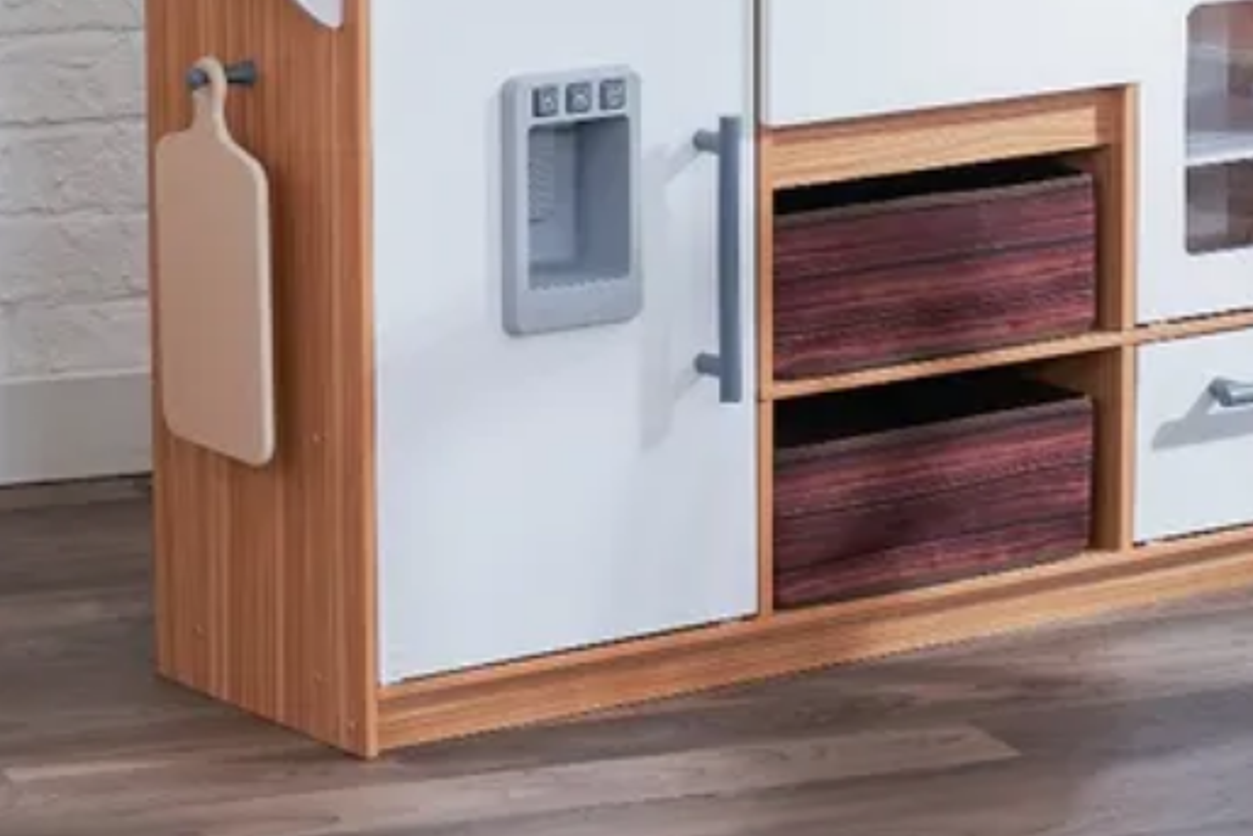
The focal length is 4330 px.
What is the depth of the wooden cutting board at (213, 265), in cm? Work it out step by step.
Endpoints: (208, 60), (218, 456)
True size ≈ 32.9 cm
Size in the image = √((218 - 208)² + (456 - 60)²) = 396 px
Depth = focal length × true size / size in the image = 4330 × 32.9 / 396 = 359.7 cm
